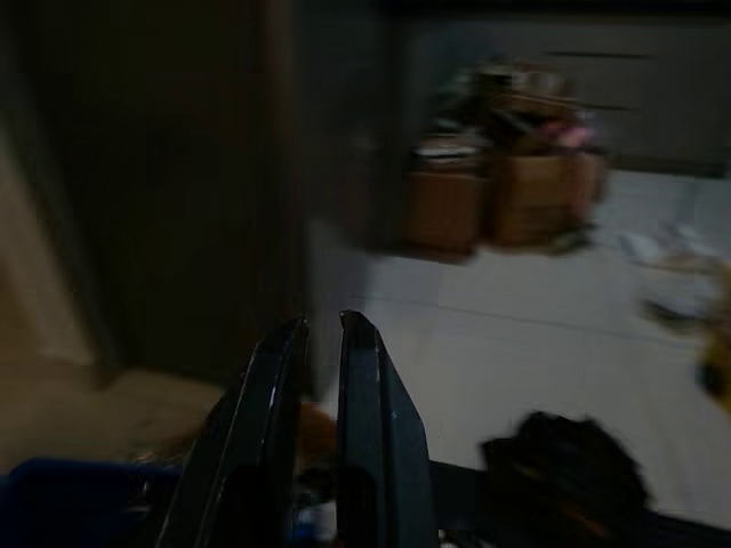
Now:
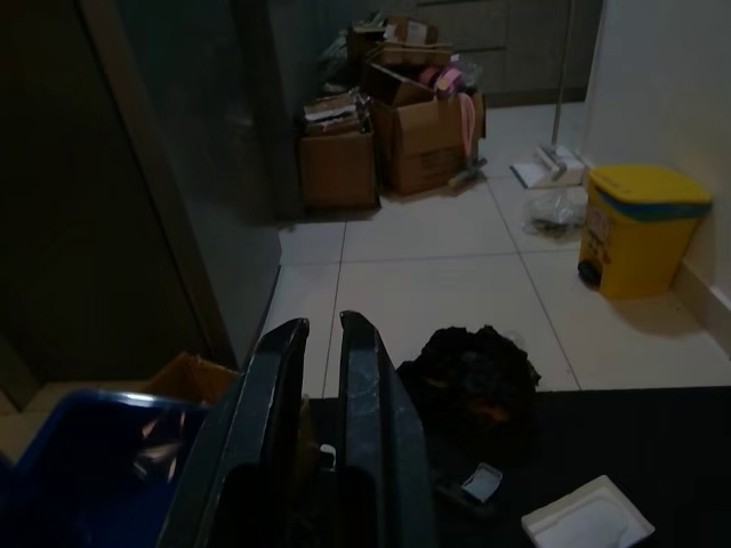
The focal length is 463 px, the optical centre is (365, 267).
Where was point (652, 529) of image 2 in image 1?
out of view
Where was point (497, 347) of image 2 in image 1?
[600, 446]
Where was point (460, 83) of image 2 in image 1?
[588, 142]
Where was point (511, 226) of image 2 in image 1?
[619, 304]
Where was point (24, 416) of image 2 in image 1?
[103, 396]
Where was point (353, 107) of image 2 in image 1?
[470, 150]
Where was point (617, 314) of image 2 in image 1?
out of view
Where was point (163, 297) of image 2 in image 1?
[261, 314]
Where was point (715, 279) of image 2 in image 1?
out of view
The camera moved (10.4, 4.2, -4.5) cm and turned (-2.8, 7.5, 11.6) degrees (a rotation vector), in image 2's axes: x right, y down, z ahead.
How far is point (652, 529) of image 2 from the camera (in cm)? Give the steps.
Same point in image 1: out of view, so can't triangulate
Depth ≈ 74.2 cm
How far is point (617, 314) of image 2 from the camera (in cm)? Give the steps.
Same point in image 1: out of view, so can't triangulate
Depth ≈ 120.0 cm
